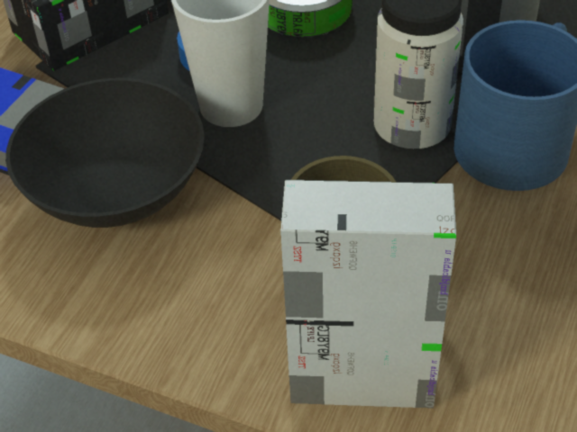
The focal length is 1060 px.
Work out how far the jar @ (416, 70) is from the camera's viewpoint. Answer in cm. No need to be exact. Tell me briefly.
Roughly 75 cm.
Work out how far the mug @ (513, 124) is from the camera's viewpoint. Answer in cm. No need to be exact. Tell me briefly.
Roughly 74 cm.
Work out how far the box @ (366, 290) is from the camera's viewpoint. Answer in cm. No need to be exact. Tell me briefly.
Roughly 58 cm.
